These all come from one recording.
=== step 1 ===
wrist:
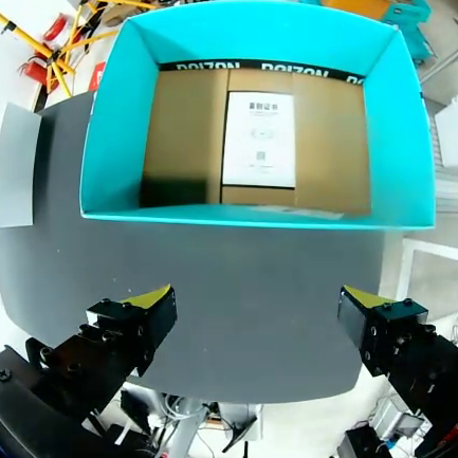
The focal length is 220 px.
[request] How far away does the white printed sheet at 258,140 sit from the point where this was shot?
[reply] Roughly 34.6 cm from the viewpoint.
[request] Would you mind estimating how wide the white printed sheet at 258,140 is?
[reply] Just about 11.1 cm.
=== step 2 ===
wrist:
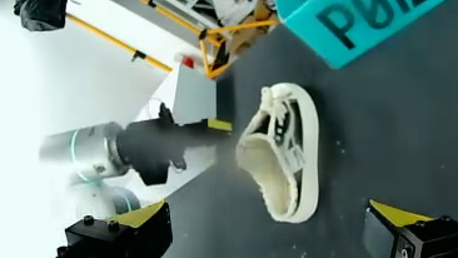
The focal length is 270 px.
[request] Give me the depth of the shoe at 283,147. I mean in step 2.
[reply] 40.0 cm from the camera.
